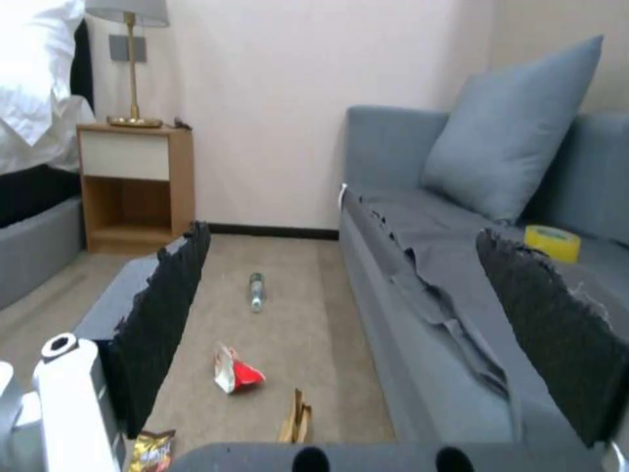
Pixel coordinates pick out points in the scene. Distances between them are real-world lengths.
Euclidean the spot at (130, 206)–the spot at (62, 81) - 1.7 ft
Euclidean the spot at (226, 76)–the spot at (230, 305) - 3.2 ft
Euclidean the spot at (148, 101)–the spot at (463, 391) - 5.9 ft
